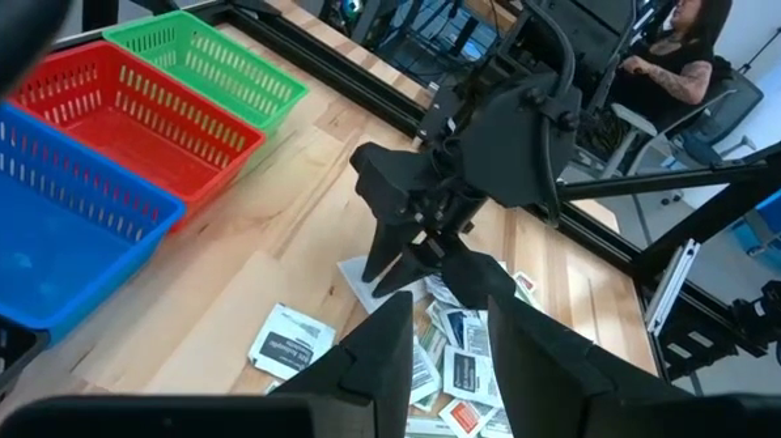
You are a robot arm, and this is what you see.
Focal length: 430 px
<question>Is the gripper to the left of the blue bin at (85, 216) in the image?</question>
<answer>no</answer>
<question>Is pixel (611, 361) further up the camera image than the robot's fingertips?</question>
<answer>no</answer>
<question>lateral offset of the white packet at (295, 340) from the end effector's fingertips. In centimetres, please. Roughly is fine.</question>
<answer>left: 10</answer>
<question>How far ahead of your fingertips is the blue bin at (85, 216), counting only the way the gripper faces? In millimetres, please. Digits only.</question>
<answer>190</answer>
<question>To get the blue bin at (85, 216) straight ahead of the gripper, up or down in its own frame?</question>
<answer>down</answer>
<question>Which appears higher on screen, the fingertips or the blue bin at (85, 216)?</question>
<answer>the blue bin at (85, 216)</answer>
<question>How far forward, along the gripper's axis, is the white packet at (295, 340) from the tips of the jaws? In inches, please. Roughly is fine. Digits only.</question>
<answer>7</answer>
